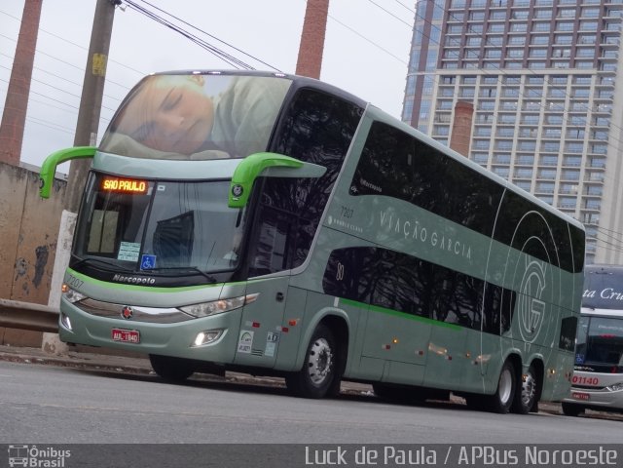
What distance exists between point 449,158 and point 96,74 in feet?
19.7

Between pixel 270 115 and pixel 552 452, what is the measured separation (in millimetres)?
6254

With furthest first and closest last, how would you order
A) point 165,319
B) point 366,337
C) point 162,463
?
point 366,337
point 165,319
point 162,463

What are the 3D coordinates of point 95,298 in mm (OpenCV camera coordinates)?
(-2746, 824, 14109)

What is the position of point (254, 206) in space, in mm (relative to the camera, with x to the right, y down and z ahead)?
(-702, -342, 13664)

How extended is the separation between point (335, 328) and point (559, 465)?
24.6ft

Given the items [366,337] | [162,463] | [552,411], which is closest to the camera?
[162,463]

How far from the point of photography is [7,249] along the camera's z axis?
771 inches

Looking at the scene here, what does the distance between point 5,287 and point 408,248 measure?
7.48 metres

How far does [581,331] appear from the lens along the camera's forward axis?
27.3m

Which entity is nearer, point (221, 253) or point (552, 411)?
point (221, 253)

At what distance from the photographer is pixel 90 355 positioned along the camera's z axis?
19328 mm

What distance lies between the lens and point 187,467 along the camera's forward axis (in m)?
5.95

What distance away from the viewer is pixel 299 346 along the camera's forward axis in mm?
14602

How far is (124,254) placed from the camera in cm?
1405

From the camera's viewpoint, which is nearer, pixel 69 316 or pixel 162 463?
pixel 162 463

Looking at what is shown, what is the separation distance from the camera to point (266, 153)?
529 inches

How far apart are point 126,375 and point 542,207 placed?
9.91m

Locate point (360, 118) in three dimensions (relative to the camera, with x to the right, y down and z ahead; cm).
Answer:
(68, -160, 1538)

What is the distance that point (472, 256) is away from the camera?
18969 mm

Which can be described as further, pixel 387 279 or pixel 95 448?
pixel 387 279

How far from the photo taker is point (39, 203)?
20.2m

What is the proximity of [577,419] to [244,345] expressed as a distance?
10761mm
